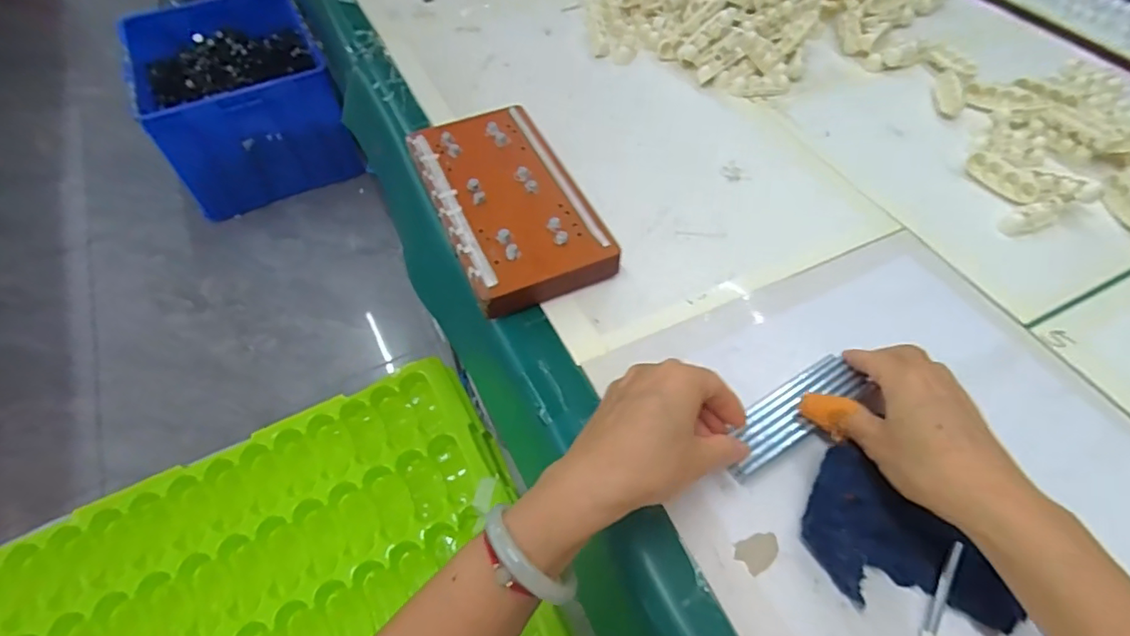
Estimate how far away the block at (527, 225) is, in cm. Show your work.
Edges: (473, 115), (557, 296)
Actual size ≈ 17.3 cm
Apparent size = √((557 - 473)² + (296 - 115)²) = 200 px
Focal length ≈ 570 px
Distance from the camera = focal length × actual size / apparent size = 570 × 17.3 / 200 = 49.3 cm
